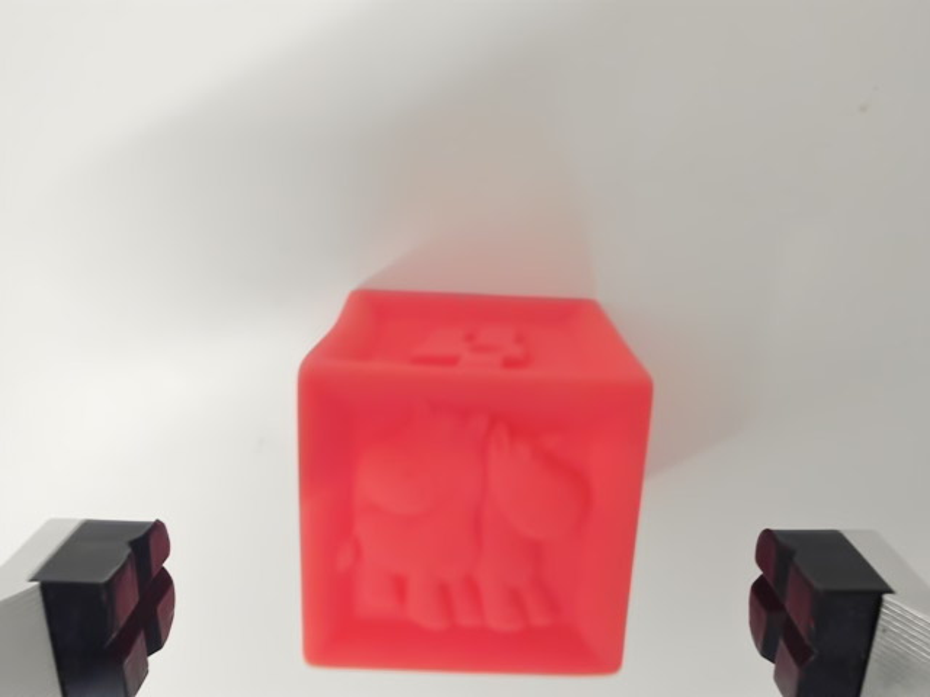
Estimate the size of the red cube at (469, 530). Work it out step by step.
True size ~ 7.2 cm
Edges: (465, 670), (478, 297)
Size in the image = sqrt((478 - 465)**2 + (670 - 297)**2) = 373 px
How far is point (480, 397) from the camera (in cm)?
11.3
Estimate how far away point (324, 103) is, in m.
0.15
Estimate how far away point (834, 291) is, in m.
0.16
